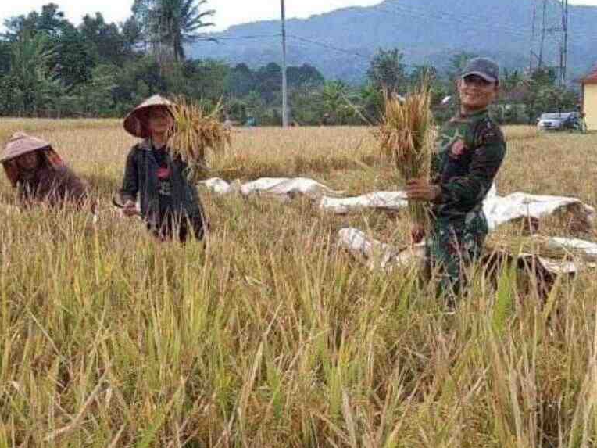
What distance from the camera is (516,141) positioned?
1705cm

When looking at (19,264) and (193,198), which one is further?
(193,198)

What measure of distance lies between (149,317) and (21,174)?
267 centimetres

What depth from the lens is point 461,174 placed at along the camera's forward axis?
280 centimetres

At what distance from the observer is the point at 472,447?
121 cm

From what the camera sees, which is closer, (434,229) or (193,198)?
(434,229)

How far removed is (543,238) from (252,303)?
60.5 inches

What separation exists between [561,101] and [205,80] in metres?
15.0

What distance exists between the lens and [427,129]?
2633 millimetres

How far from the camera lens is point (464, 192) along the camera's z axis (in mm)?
2646

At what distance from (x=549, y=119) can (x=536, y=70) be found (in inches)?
204

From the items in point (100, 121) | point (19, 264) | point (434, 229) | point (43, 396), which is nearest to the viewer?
point (43, 396)

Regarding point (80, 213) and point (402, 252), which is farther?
point (80, 213)

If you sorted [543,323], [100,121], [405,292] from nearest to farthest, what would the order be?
[543,323] < [405,292] < [100,121]

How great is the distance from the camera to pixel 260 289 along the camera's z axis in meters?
1.88

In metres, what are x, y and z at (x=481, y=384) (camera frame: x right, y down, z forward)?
(0.33, 0.29, 1.38)

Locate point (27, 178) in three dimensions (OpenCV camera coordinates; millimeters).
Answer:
(-1458, -244, 4068)

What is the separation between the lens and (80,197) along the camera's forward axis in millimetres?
3978

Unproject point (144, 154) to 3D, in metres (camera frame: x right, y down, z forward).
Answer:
(-0.74, -0.33, 3.62)

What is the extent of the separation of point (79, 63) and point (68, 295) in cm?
2919

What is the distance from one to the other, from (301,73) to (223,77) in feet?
107

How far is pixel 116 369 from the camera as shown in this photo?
1501mm

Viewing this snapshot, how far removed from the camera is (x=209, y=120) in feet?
12.0
